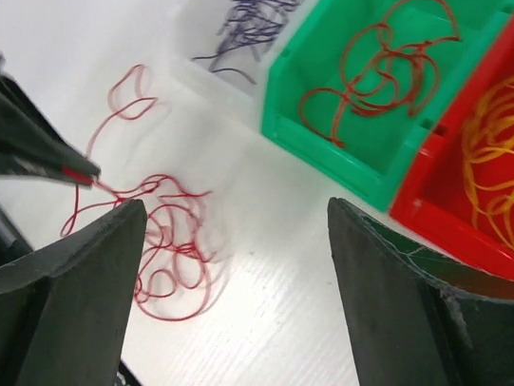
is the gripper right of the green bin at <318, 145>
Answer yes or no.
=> No.
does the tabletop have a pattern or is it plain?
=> plain, no pattern
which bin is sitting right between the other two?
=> the green one
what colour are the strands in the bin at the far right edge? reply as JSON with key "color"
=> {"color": "yellow"}
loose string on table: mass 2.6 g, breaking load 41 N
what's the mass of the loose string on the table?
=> 2.6 g
